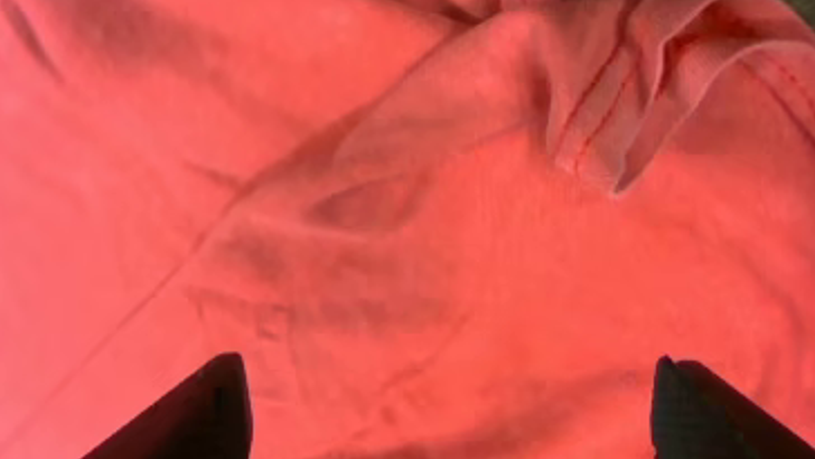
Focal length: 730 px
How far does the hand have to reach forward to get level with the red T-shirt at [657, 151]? About 6.9 centimetres.
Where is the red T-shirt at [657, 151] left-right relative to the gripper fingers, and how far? Right 4.0 centimetres.
